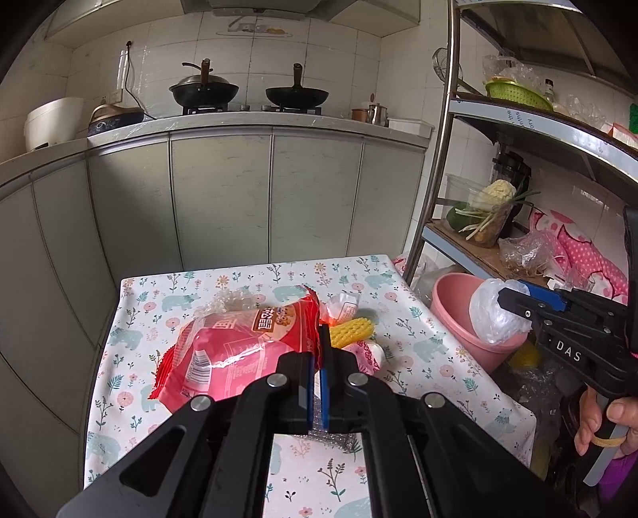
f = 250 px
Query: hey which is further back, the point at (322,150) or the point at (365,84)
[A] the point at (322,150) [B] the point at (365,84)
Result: B
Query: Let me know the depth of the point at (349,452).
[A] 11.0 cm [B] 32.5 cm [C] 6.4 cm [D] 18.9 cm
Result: D
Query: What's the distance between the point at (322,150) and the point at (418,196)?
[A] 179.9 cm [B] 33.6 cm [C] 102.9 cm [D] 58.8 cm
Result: D
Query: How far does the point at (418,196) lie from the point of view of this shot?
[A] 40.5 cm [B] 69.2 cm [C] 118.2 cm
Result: C
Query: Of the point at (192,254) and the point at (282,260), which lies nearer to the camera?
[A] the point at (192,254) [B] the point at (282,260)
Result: A
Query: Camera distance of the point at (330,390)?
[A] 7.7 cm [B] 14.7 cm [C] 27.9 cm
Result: A
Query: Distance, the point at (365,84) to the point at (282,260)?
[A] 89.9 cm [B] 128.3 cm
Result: B
